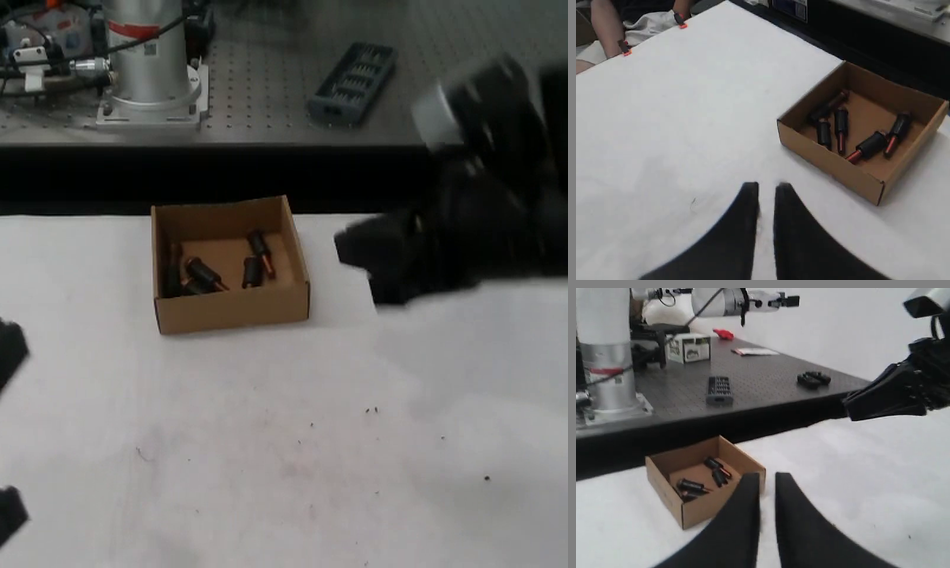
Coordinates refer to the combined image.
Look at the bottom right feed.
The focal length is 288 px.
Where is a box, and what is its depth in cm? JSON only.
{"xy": [701, 513], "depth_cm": 41.6}
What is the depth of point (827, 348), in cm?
114.7
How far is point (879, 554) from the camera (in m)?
0.39
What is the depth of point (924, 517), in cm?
46.2
